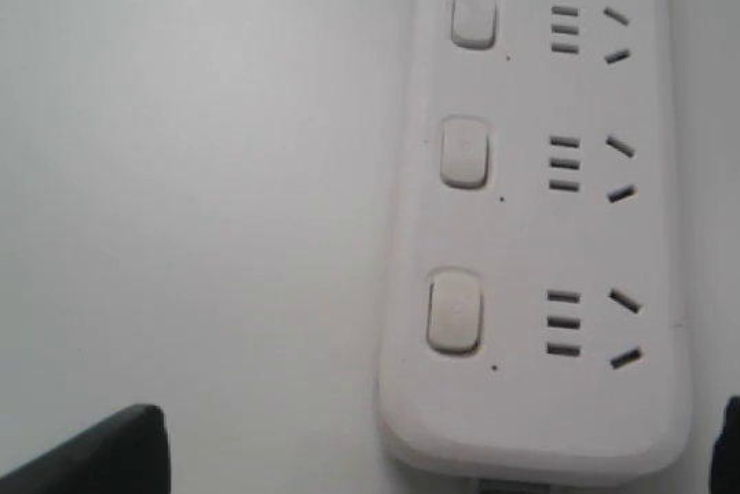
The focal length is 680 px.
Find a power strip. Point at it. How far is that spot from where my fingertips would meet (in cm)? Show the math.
Where the fingertips would meet: at (446, 476), depth ≈ 12.0 cm
Power strip: at (532, 361), depth ≈ 14.7 cm
Forward = object depth - fingertip depth = 14.7 - 12.0 = 2.7 cm
Right of the fingertips ≈ 1.9 cm
Down from the fingertips ≈ -1.8 cm
Distance = √(forward² + right² + down²) = √(2.7² + 1.9² + (-1.8)²) = 3.8 cm
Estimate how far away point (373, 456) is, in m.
0.167
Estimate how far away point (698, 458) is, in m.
0.173
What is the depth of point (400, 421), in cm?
14.1
